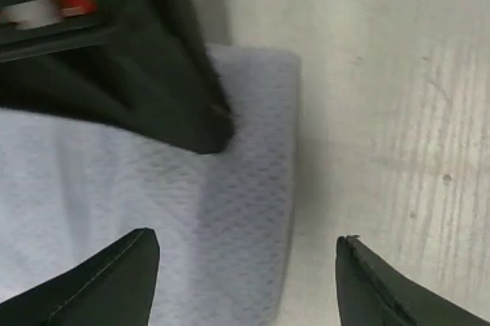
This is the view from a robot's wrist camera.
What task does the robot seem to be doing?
Possibly handling or folding a cloth
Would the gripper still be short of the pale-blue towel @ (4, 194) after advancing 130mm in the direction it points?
No
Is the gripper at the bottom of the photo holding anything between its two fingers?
No, nothing
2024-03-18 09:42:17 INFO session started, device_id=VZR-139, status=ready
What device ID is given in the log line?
The device ID is VZR-139.
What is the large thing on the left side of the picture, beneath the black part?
A pale bluish-grey cloth
